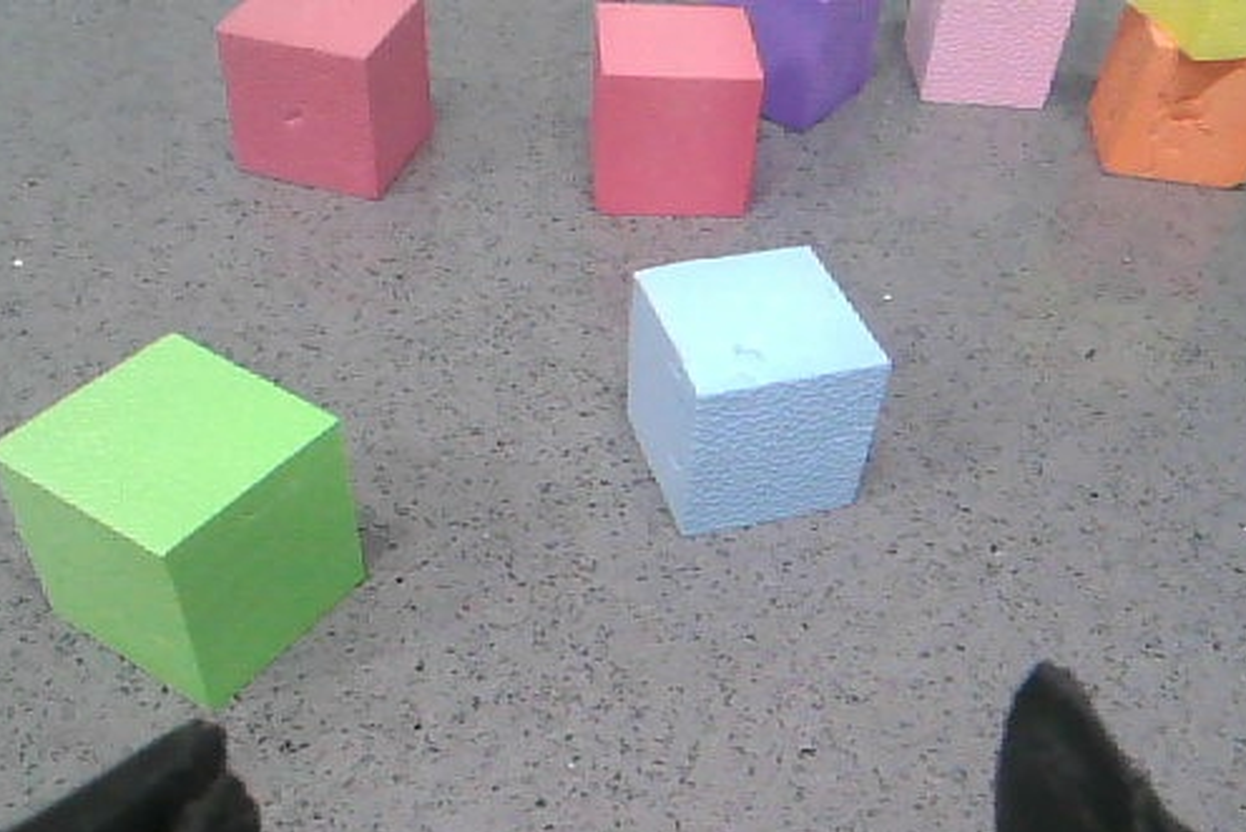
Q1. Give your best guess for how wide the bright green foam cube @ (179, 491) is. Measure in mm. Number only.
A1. 90

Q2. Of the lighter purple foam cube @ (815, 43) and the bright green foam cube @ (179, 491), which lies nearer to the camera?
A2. bright green foam cube

